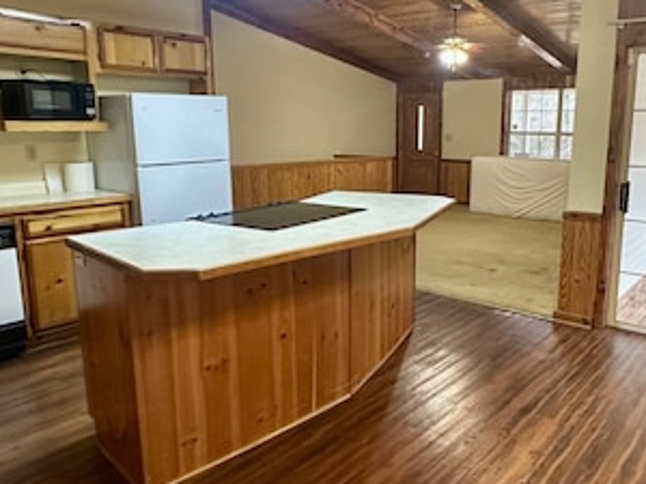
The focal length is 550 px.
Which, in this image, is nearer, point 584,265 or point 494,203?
point 584,265

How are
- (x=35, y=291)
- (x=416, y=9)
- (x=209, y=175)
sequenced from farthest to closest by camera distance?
(x=416, y=9) > (x=209, y=175) > (x=35, y=291)

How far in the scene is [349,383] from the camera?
288cm

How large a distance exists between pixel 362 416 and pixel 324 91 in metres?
6.32

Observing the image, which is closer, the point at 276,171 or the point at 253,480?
the point at 253,480

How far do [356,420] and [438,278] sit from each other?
252 cm

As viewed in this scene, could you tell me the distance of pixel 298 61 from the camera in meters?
7.69

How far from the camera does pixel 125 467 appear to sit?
7.62 feet

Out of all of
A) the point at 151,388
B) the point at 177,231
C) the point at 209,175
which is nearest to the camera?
the point at 151,388

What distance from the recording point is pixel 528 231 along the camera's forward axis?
6.86 m

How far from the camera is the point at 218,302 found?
2253 mm

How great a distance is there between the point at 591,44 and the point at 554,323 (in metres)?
1.95

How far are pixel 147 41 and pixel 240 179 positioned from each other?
2504mm

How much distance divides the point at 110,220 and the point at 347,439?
91.5 inches

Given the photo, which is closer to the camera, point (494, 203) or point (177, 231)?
point (177, 231)

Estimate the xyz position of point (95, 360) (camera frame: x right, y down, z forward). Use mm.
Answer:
(-925, 490, 2445)

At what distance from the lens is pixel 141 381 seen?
2.13 m

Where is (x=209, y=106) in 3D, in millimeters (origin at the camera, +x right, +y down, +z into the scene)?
(-831, -1046, 4293)

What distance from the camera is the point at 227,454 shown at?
241 centimetres

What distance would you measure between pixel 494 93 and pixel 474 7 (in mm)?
3658

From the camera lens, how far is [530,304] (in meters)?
4.14

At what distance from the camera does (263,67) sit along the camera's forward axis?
23.8ft

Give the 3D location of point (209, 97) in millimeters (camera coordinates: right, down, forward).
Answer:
(-831, -1112, 4291)
